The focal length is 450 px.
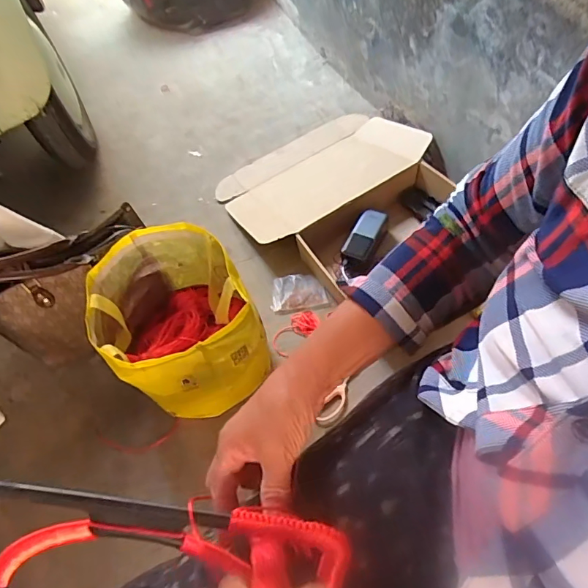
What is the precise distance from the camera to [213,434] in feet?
2.543

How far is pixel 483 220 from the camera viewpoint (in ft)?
1.210

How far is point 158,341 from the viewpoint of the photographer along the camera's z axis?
74.8 cm

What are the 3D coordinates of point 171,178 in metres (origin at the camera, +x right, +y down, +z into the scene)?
(-0.314, -0.296, 1.155)

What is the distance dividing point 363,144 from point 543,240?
2.815 feet

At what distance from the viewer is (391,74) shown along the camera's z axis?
99.5cm

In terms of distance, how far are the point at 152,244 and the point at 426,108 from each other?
632 mm

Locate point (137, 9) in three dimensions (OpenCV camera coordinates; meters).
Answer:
(-0.516, -0.937, 1.480)

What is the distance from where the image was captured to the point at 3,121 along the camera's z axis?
0.912 meters

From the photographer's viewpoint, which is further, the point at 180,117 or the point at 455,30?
the point at 180,117

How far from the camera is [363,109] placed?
3.808 ft

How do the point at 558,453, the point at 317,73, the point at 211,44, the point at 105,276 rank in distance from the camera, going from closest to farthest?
the point at 558,453 < the point at 105,276 < the point at 317,73 < the point at 211,44

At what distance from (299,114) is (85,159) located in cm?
54.3

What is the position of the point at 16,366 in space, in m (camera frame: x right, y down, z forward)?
(-0.554, 0.144, 0.897)

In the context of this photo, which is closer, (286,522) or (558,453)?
(558,453)

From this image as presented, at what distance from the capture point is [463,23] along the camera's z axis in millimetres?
744

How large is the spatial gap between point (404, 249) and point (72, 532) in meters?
0.362

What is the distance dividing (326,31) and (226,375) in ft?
3.296

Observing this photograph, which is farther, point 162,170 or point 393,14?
point 162,170

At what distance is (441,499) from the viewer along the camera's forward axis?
1.091ft

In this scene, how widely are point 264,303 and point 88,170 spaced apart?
572 mm

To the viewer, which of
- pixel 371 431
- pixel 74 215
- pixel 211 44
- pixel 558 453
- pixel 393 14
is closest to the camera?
pixel 558 453

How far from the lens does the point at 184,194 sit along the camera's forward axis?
1121 mm
